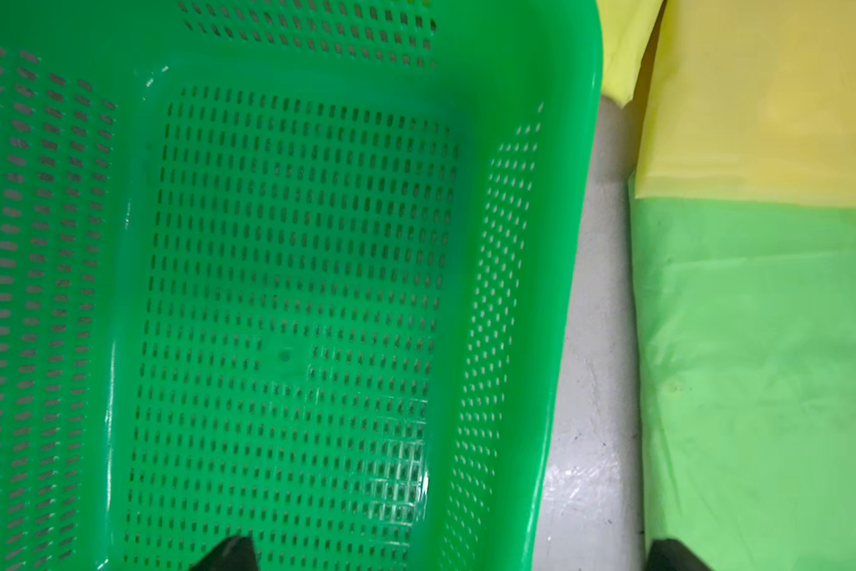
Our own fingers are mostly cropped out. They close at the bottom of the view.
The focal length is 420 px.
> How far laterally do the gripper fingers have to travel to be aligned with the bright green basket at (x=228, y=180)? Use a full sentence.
Centering the tool tip on the bright green basket at (x=228, y=180) calls for a sideways translation of 12.5 centimetres to the left.
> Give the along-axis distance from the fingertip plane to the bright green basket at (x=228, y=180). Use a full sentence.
Along where the gripper points, the separation between its tips and the bright green basket at (x=228, y=180) is 17.1 centimetres.
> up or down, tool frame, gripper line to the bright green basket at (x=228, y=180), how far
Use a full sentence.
The up/down offset of the bright green basket at (x=228, y=180) from the tool axis, in the end effector's frame, is 4.8 centimetres up.
